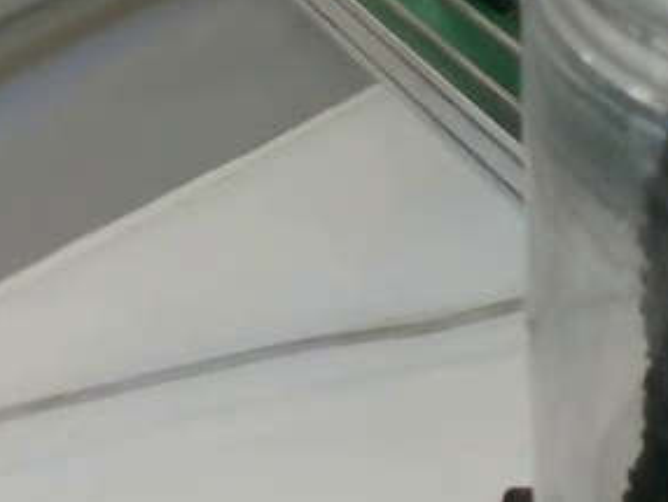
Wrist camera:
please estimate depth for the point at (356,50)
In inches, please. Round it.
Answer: 37 inches
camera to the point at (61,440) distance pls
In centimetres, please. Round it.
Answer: 80 centimetres
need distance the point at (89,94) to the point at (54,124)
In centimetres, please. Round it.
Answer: 4 centimetres
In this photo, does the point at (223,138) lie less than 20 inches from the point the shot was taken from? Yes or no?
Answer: No
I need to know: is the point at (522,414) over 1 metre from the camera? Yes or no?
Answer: No
